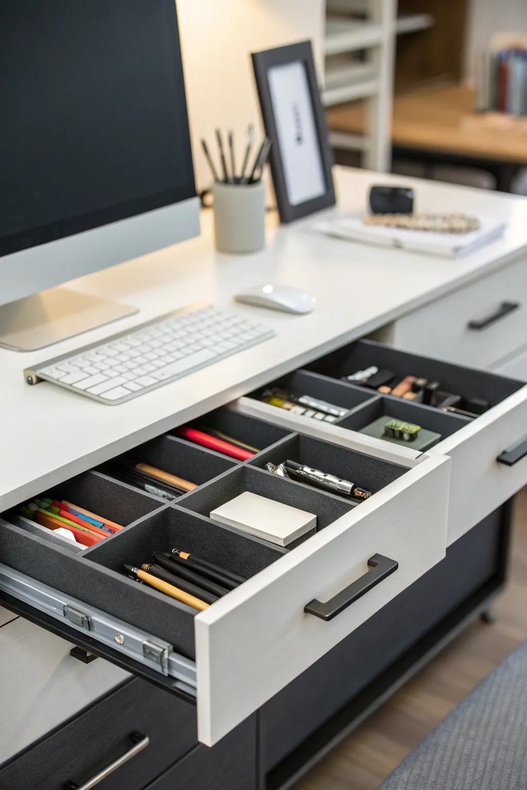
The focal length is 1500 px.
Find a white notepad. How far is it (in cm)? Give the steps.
Location: (413, 238)
Edge pixels: (313, 228), (496, 238)
Size in the image = √((496 - 313)² + (238 - 228)²) = 183 px
Real size ≈ 24.4 cm
Distance from the camera = focal length × real size / size in the image = 1500 × 24.4 / 183 = 200.0 cm
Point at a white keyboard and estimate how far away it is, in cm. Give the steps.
Location: (152, 355)
Edge pixels: (29, 383), (265, 326)
Size in the image = √((265 - 29)² + (383 - 326)²) = 243 px
Real size ≈ 26.4 cm
Distance from the camera = focal length × real size / size in the image = 1500 × 26.4 / 243 = 163.0 cm
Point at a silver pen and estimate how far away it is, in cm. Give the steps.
Location: (325, 480)
Edge pixels: (283, 465), (370, 495)
Size in the image = √((370 - 283)² + (495 - 465)²) = 92 px
Real size ≈ 9.1 cm
Distance from the camera = focal length × real size / size in the image = 1500 × 9.1 / 92 = 148.4 cm
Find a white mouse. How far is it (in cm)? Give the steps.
Location: (278, 298)
Edge pixels: (236, 294), (316, 303)
Size in the image = √((316 - 236)² + (303 - 294)²) = 81 px
Real size ≈ 9.4 cm
Distance from the camera = focal length × real size / size in the image = 1500 × 9.4 / 81 = 174.1 cm
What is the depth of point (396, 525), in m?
1.400
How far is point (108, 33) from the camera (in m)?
1.690
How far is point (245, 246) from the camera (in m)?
1.973
